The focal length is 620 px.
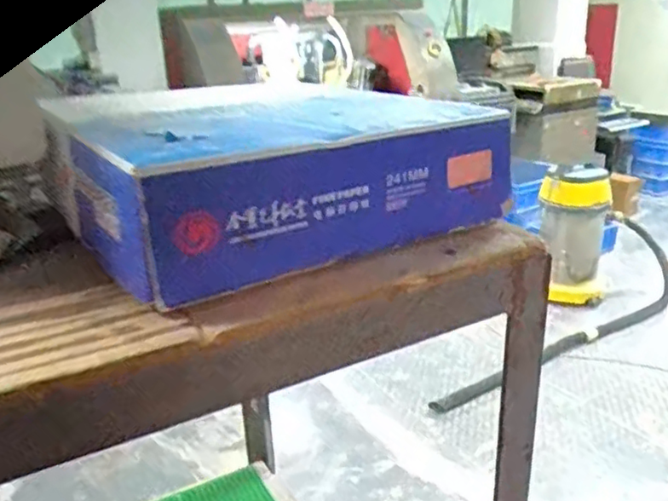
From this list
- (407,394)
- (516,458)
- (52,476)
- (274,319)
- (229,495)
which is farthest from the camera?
(407,394)

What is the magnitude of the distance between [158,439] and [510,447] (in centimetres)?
204.9

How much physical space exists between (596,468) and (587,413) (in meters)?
0.334

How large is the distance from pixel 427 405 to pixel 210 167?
244.5 centimetres

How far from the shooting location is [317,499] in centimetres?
206.5

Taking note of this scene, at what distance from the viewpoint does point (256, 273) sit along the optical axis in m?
0.351

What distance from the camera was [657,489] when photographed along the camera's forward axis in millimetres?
2156

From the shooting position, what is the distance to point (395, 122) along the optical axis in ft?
1.399

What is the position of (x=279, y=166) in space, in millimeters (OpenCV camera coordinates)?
(-30, -45, 335)

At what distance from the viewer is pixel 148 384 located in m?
0.303

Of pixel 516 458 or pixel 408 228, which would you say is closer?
pixel 408 228

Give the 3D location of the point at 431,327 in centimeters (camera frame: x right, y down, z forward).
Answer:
(6.1, 4.9, 39.2)

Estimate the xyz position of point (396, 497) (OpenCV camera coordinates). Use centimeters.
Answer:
(21.5, 84.7, 213.5)

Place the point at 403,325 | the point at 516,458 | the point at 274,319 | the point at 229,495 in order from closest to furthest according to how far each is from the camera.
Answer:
1. the point at 274,319
2. the point at 403,325
3. the point at 516,458
4. the point at 229,495

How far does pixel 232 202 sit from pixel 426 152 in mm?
135

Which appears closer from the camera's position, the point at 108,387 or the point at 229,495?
the point at 108,387

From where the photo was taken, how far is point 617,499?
2.112 m

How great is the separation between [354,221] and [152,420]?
0.160m

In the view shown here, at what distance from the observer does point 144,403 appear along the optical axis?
305 mm

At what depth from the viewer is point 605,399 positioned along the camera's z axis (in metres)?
2.663

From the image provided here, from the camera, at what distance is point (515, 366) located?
0.445 metres

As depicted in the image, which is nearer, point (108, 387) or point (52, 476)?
point (108, 387)

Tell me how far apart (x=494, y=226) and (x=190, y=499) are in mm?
820
